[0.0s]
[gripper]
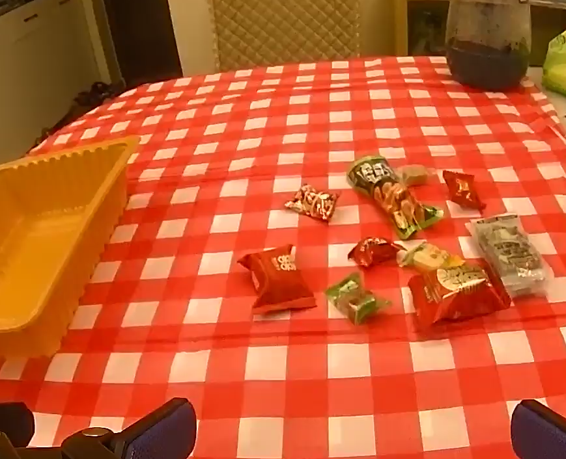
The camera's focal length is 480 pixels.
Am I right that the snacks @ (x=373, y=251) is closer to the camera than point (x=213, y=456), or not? no
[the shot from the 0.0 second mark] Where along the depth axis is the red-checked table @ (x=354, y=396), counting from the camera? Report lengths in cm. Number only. 28.9
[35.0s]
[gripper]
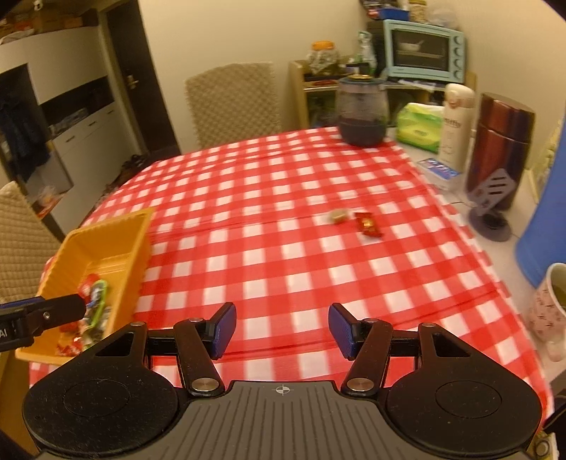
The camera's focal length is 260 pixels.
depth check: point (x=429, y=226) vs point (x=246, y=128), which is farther point (x=246, y=128)
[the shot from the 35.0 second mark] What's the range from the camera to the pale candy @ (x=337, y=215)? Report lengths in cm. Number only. 39.4
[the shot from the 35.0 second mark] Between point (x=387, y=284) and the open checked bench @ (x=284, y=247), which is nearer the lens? point (x=387, y=284)
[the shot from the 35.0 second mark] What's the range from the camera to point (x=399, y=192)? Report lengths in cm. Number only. 42.5
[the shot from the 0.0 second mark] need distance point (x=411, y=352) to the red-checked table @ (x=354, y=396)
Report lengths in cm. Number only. 5.0
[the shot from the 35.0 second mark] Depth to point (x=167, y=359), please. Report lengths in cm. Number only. 26.6
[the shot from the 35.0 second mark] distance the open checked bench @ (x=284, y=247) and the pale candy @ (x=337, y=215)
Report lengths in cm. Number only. 9.7
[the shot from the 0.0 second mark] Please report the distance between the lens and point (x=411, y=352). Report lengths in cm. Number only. 30.7
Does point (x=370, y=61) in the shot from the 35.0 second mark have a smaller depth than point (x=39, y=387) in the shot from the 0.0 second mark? no
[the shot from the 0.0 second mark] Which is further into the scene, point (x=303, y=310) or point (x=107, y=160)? point (x=107, y=160)
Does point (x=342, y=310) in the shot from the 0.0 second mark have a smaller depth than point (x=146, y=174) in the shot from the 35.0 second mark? yes
